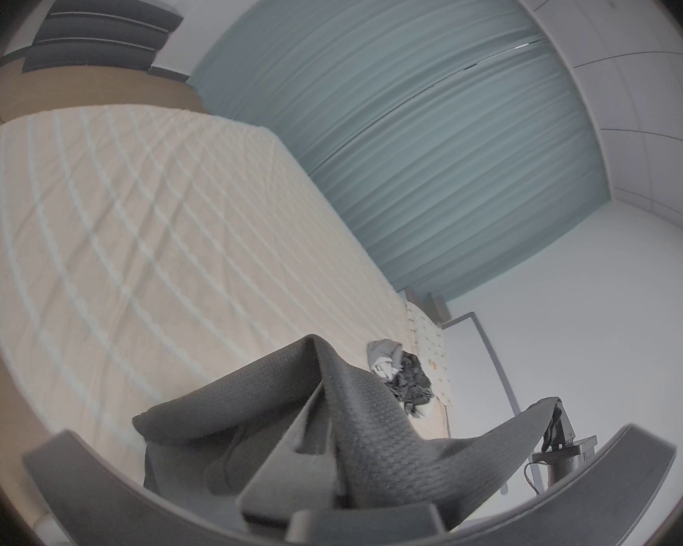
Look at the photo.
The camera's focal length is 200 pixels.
> Please tell me whether pixel x=403, y=90 or pixel x=516, y=251 is farther from the camera.
pixel x=516, y=251
> Tell me how much more distant pixel x=449, y=302 is than pixel x=387, y=369. (Unit: cm)
roughly 117.5 cm
> pixel x=493, y=158 further than 260 cm from cam
no
> What's the z-distance of pixel x=298, y=237 from the camera (cm)?
roughly 75.6 cm
> Depth estimate for pixel x=322, y=248, please. (Unit: cm)
roughly 88.1 cm
